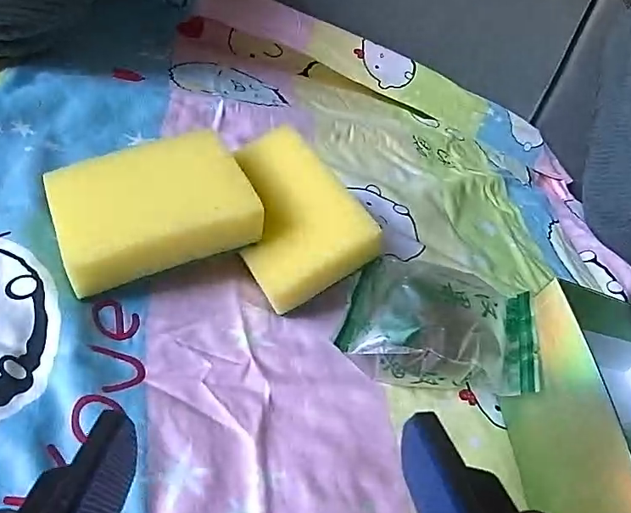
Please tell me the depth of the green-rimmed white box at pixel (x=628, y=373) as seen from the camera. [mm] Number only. 370
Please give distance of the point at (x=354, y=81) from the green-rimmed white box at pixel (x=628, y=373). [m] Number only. 0.380
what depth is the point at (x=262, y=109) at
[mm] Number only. 376
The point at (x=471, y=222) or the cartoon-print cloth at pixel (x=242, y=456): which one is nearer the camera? cartoon-print cloth at pixel (x=242, y=456)
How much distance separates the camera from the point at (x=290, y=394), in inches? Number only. 8.8
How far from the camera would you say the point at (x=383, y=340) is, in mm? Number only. 232
